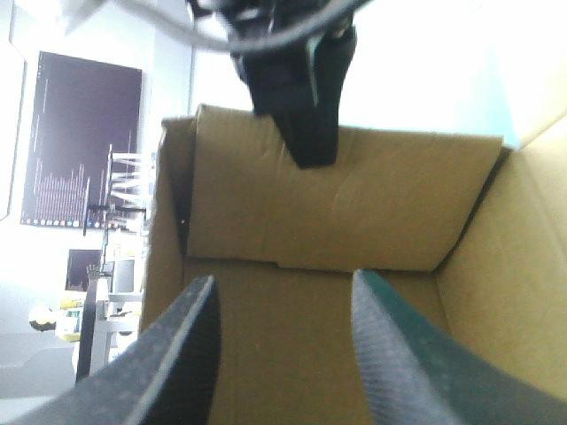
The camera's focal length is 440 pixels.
Does the gap between the lens and the surface at (42, 102) exceed 650 cm? Write 1 for yes and 0 for no.
=> 0
how about the surface at (544, 112), is it farther than 12 cm from the camera
Write 1 for yes and 0 for no.
=> 1
What's the camera's distance to the surface at (207, 326), in cm? No need to be exact. Answer in a sentence.
=> Along the camera's viewing axis, the surface at (207, 326) is 10 cm out.
how about the surface at (69, 304), is it farther than 110 cm from the camera
Write 1 for yes and 0 for no.
=> 1
Is the camera more than 50 cm away from the surface at (516, 72)? Write 1 for yes and 0 for no.
=> 0
camera to the surface at (212, 286) distance pls
In cm, please. No need to be exact. Answer in a sentence.
=> Seen from the camera, the surface at (212, 286) lies at a depth of 11 cm.
